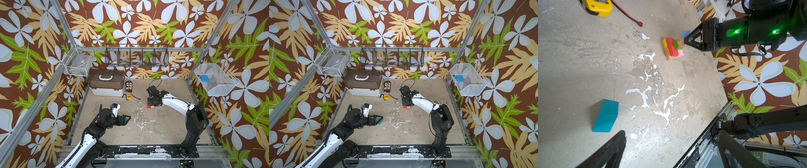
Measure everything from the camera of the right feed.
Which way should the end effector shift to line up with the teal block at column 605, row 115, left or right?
Left
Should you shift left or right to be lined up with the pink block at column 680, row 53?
Right
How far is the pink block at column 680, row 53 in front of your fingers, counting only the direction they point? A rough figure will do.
Approximately 29cm
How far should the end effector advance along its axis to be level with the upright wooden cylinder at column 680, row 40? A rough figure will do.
Approximately 27cm
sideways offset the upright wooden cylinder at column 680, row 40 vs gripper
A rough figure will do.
Right by 3cm
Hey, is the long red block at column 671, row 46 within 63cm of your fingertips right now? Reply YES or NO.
YES
